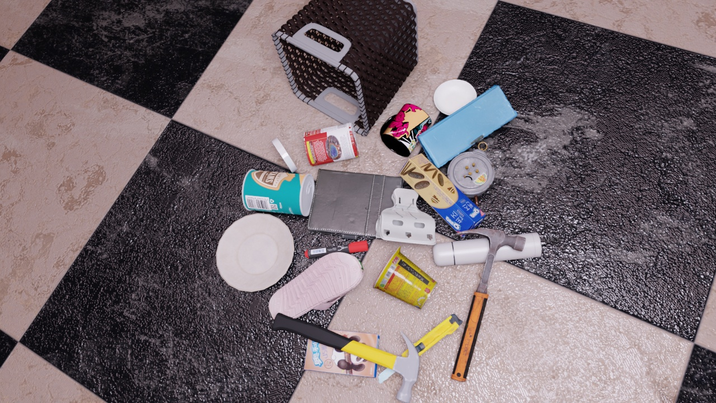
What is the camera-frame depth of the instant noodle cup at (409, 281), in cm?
109.2
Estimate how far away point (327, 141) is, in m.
1.202
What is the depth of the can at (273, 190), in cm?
121.3
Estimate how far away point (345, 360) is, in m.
1.067
